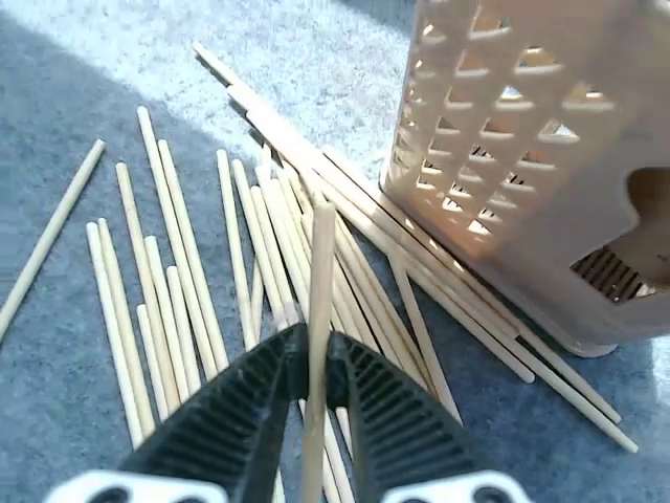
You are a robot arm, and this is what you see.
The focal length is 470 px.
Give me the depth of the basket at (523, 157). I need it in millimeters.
about 152 mm
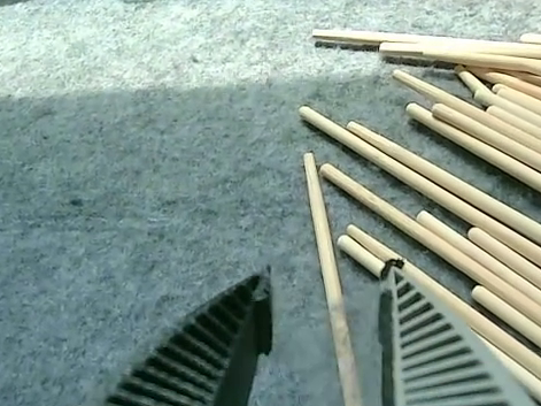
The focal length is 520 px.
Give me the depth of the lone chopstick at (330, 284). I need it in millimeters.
about 186 mm
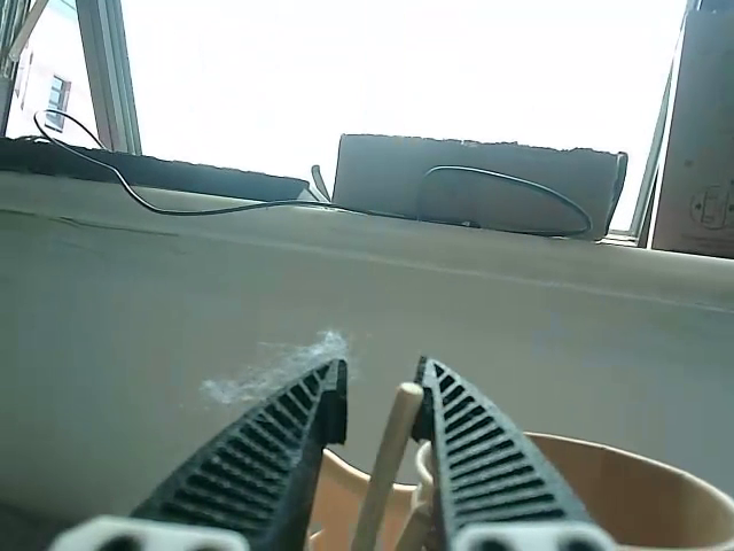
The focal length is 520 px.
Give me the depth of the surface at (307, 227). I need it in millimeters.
about 349 mm
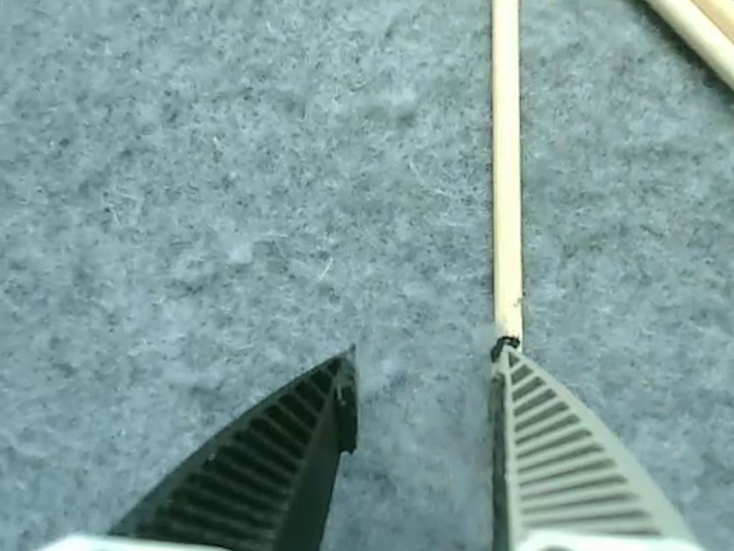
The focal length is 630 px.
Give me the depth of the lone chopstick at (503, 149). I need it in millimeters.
about 135 mm
